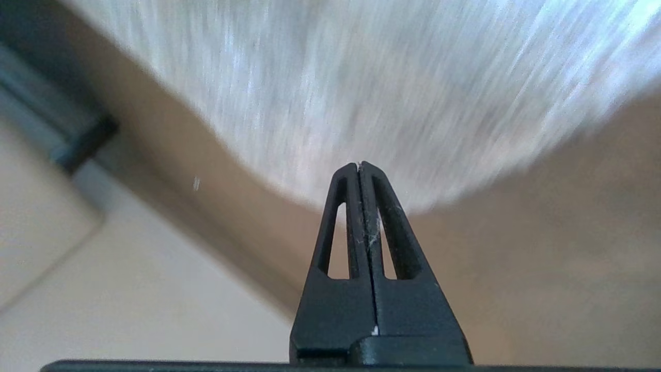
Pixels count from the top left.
Pixel (223, 181) sits 53.0 cm from the camera.
The estimated depth of pixel (155, 214) from the camera is 71.4 cm.
From the viewpoint of this photo, pixel (577, 261) is 22.5 cm away.
